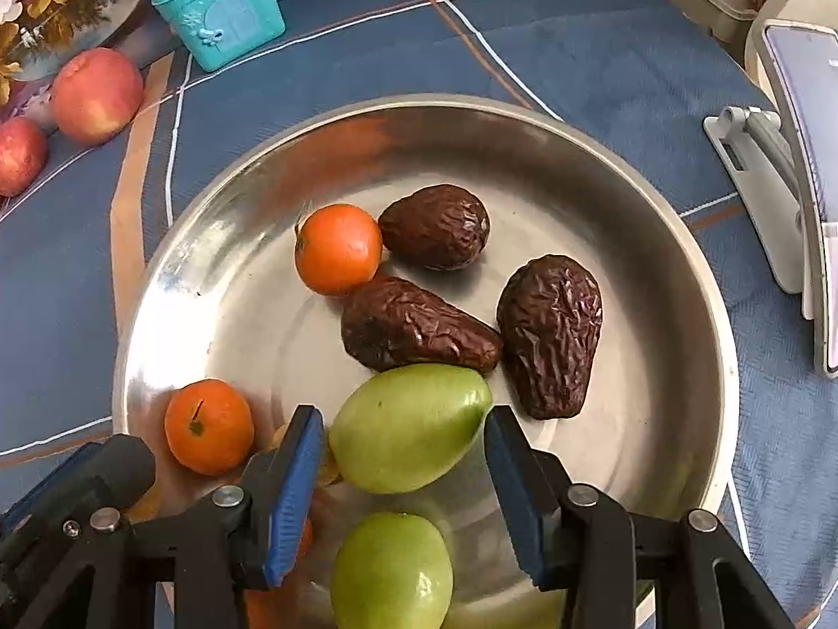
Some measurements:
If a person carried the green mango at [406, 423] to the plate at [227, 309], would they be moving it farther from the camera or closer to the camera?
farther
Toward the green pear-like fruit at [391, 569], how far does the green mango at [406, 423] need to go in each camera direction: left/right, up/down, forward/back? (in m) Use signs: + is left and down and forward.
[0.004, 0.043, -0.012]
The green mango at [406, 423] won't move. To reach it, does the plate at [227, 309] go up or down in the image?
down
